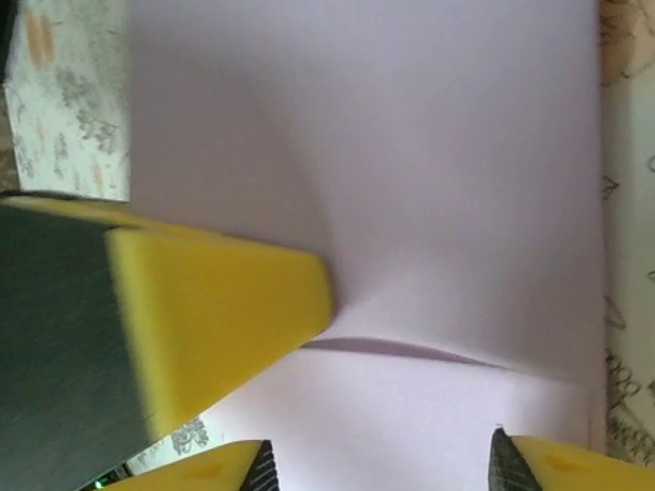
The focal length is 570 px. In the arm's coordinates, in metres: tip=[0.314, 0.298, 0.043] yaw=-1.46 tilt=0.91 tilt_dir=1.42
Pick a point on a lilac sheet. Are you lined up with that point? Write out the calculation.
Lilac sheet: at (389, 116)
Spot straight below the gripper: (507, 402)
Gap right in the picture ~ -0.027 m
Gap up in the picture ~ 0.055 m
Picture right, in the arm's axes = (cos(yaw), sin(yaw)) = (cos(-1.46), sin(-1.46)) = (0.111, -0.994)
Picture up, in the arm's axes = (-sin(yaw), cos(yaw)) = (0.994, 0.111)
Move = gap right * picture right + gap up * picture up = -0.027 * (0.111, -0.994) + 0.055 * (0.994, 0.111) = (0.052, 0.033) m
Target = tip + move = (0.314, 0.298) + (0.052, 0.033) = (0.366, 0.331) m
Length of the move = sqrt(0.052**2 + 0.033**2) = 0.062 m
Lined up (within 0.02 m)? 0.062 >= 0.02, so no
